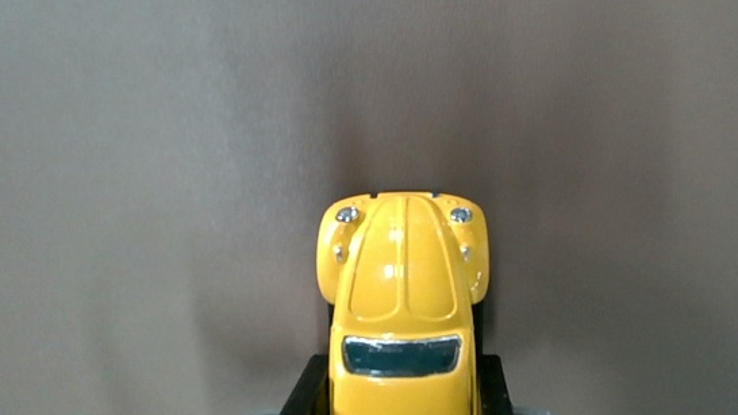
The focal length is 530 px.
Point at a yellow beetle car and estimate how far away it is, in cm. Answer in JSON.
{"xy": [400, 256], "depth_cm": 13.2}
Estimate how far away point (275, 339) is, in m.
0.158
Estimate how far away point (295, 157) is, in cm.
15.1
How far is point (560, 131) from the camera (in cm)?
15.9
